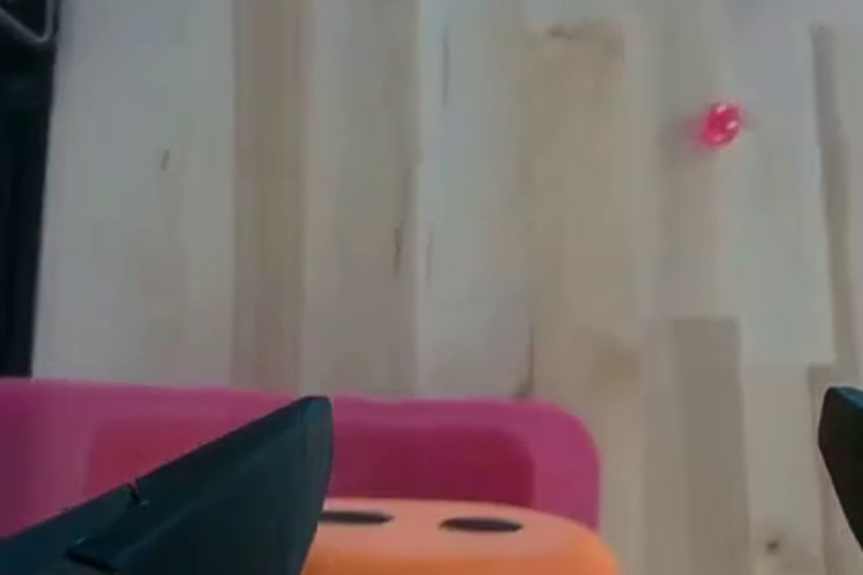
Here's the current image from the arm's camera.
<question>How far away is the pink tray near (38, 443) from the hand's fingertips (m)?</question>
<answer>0.174 m</answer>
